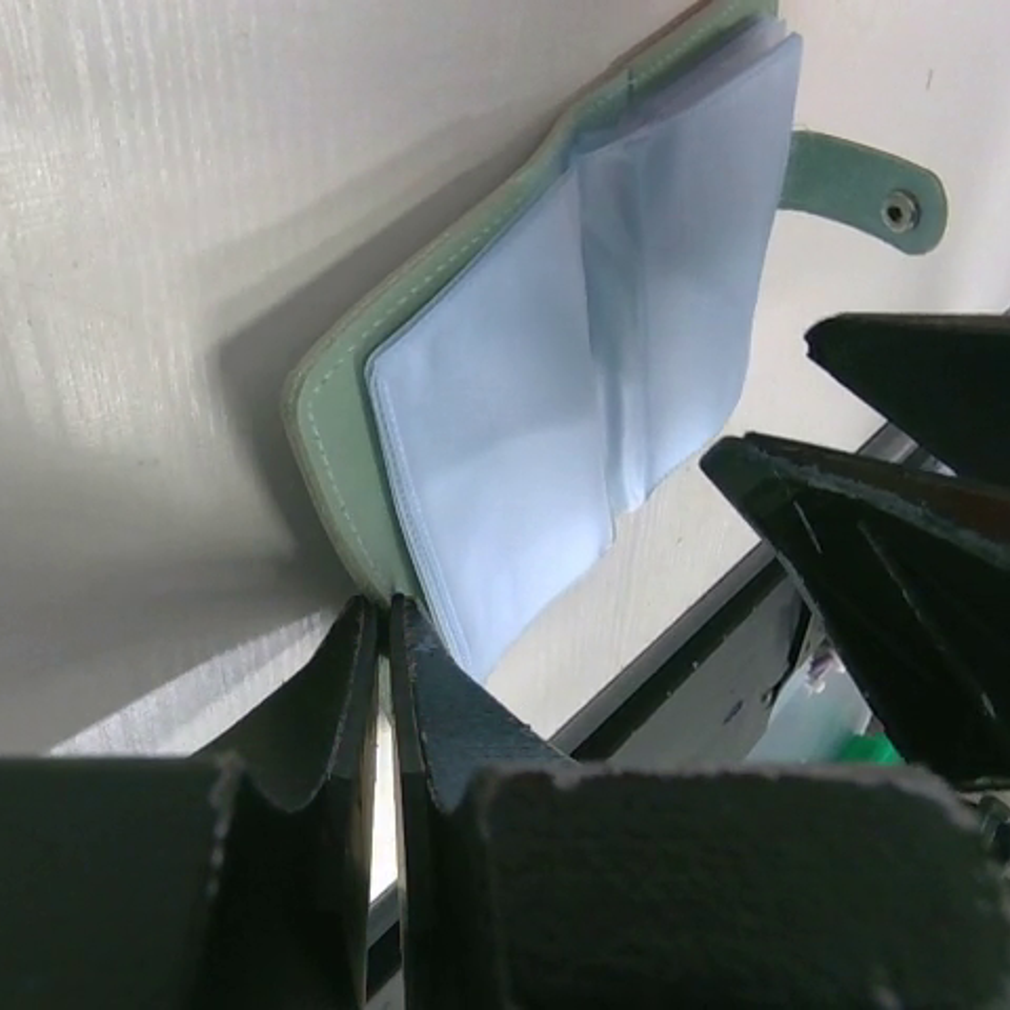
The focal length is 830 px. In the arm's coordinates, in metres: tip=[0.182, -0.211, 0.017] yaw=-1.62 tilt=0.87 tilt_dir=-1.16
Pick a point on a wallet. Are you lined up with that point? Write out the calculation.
Wallet: at (506, 398)
Going straight down, the gripper lands at: (359, 589)
Gap right in the picture ≈ 0.033 m
Gap up in the picture ≈ 0.031 m
Picture right, in the arm's axes = (cos(yaw), sin(yaw)) = (cos(-1.62), sin(-1.62)) = (-0.049, -0.999)
Picture up, in the arm's axes = (-sin(yaw), cos(yaw)) = (0.999, -0.049)
Move = gap right · picture right + gap up · picture up = 0.033 · (-0.049, -0.999) + 0.031 · (0.999, -0.049) = (0.029, -0.034) m
Target = tip + move = (0.182, -0.211) + (0.029, -0.034) = (0.211, -0.245) m
Distance to move = √(0.029² + (-0.034)²) = 0.045 m
Lined up (within 0.02 m)? 0.045 ≥ 0.02, so no
